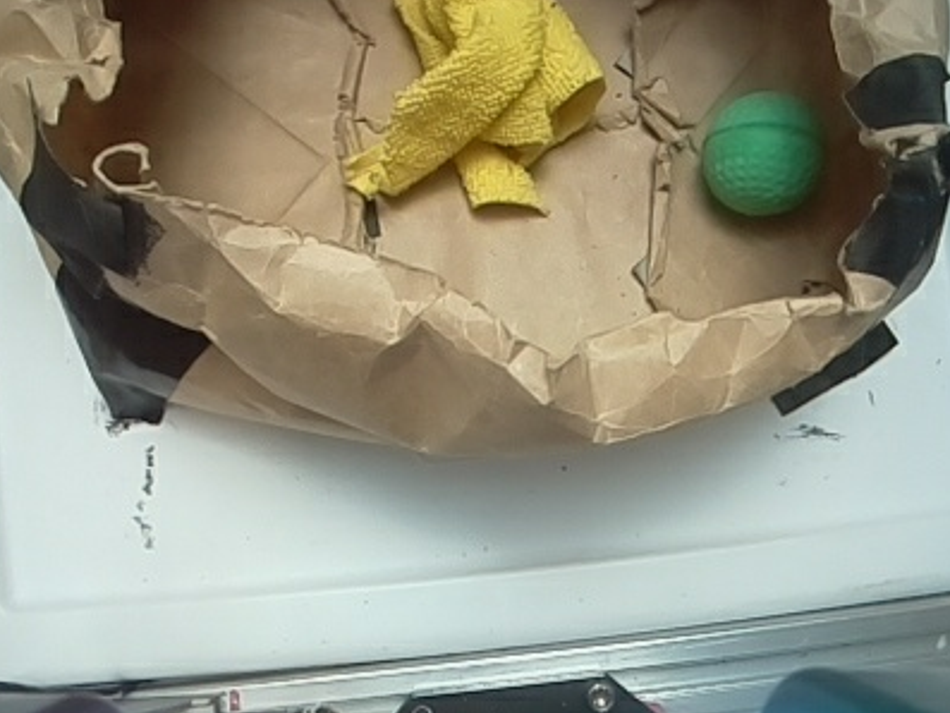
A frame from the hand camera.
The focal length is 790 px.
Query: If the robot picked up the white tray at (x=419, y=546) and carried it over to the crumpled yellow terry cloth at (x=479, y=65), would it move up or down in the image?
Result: Up.
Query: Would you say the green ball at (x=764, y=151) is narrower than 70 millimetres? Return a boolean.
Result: True
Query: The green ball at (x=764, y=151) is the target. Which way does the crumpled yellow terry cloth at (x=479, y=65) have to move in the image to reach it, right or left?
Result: Right.
